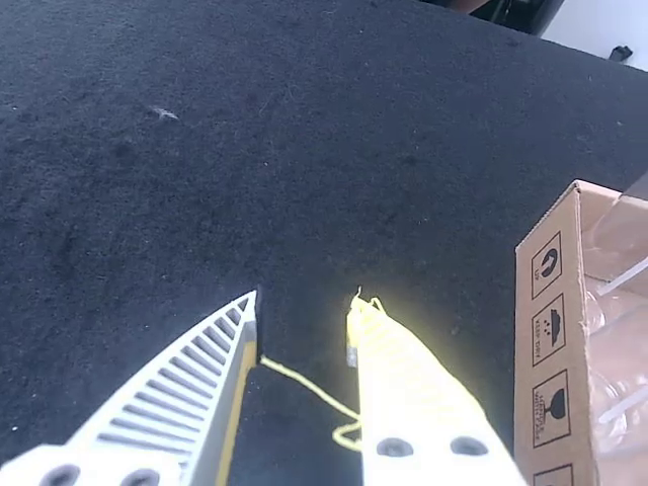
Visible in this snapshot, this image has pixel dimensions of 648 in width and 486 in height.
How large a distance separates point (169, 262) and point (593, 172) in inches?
9.85

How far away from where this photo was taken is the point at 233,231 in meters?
0.219

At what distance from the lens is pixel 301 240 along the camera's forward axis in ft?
0.728

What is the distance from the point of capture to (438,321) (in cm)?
20.7

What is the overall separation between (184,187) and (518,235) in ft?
0.571

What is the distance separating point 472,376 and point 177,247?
140 mm

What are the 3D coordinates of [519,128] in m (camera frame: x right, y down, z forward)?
(0.132, -0.069, 0.294)

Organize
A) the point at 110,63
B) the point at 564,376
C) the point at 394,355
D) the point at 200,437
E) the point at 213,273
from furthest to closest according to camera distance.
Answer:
the point at 110,63 → the point at 213,273 → the point at 564,376 → the point at 394,355 → the point at 200,437

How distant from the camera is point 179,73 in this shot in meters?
0.281

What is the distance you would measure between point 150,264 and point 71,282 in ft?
0.104

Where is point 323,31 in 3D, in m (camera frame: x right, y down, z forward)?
(0.008, -0.146, 0.329)

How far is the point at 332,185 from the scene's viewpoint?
0.244 meters

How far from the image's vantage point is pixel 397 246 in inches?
8.95

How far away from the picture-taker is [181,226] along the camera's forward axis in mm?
217

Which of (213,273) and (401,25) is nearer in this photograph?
(213,273)

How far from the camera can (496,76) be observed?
324 mm

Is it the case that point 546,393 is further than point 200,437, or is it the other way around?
point 546,393

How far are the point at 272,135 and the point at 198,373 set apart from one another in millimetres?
186

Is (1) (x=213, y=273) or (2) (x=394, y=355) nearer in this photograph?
(2) (x=394, y=355)

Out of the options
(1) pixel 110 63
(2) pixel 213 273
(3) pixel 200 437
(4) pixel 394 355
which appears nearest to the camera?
(3) pixel 200 437

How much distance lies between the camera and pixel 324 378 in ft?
0.607

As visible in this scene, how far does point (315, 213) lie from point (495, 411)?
0.119m

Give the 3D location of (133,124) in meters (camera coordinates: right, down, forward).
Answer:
(-0.097, -0.061, 0.251)
